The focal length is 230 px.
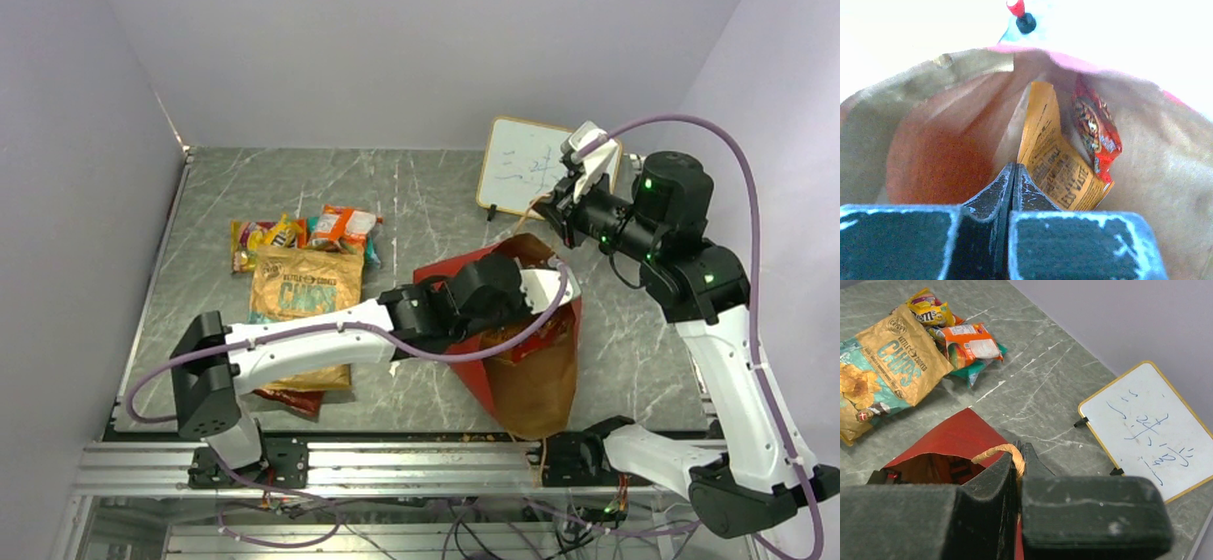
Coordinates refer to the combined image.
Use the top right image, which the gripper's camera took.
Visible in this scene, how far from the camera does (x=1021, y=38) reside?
1.636ft

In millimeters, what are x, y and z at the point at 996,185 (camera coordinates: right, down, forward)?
(-13, 19, 101)

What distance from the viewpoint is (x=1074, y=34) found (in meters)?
0.446

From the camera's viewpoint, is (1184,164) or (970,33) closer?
(1184,164)

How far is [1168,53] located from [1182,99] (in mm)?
84

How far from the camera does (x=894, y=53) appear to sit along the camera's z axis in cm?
48.5

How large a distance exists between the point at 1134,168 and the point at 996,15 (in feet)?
1.366

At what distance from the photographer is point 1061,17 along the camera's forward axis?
470mm

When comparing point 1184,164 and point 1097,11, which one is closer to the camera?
point 1184,164

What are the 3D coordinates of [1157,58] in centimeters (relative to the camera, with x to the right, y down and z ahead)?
(21.6, -13.7, 37.2)

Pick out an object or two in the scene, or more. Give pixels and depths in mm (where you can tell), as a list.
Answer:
- red-capped black marker (1022, 16): 463 mm
- red snack packet (1096, 131)
- orange snack packet (1058, 166)

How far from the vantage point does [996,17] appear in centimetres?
49.2

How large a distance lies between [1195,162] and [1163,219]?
3.29 inches

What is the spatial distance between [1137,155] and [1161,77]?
14.6 centimetres

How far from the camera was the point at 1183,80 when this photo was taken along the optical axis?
348 millimetres

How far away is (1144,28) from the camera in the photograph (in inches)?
15.49

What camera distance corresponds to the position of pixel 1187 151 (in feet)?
0.968

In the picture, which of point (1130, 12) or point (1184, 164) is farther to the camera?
point (1130, 12)
